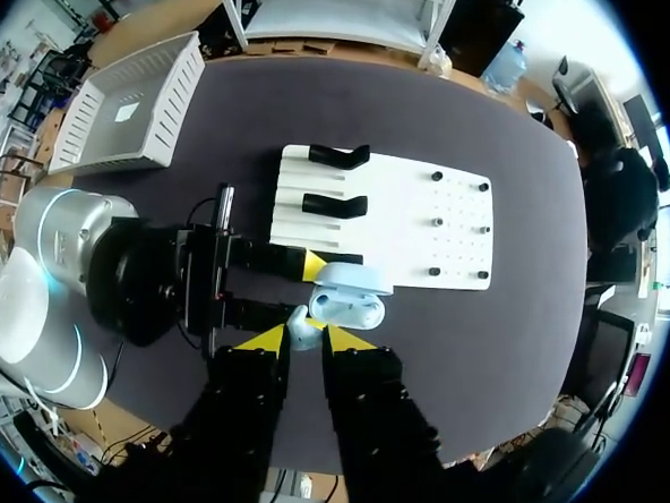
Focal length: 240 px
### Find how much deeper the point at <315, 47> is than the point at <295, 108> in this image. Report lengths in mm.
747 mm

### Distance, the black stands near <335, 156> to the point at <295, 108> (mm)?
110 mm

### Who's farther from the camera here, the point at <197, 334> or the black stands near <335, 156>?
the black stands near <335, 156>

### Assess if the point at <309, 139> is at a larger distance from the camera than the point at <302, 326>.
yes

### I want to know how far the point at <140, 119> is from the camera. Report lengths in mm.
275 mm

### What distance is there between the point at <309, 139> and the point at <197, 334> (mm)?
258 mm

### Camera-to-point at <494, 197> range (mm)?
295 mm

